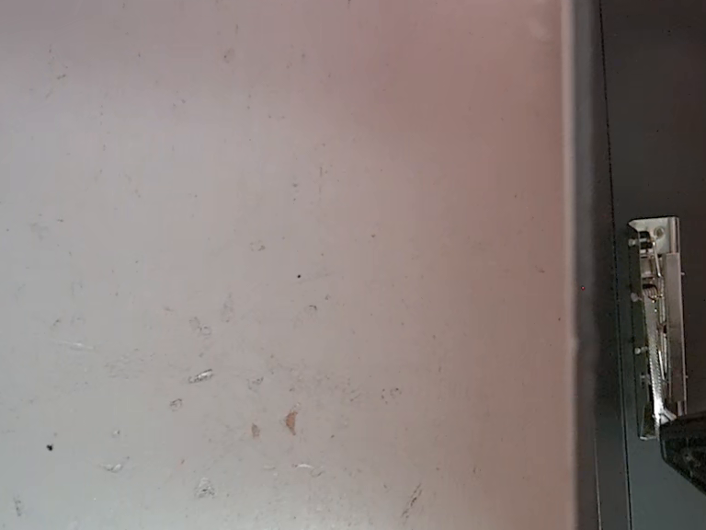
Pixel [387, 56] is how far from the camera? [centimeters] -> approx. 25.6 cm
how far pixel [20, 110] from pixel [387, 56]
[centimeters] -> approx. 12.0 cm
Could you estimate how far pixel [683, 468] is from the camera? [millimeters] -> approx. 246 mm
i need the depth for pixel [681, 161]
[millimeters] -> approx. 269 mm
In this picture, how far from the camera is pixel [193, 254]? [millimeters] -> approx. 251 mm
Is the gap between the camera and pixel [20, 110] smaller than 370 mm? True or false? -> true
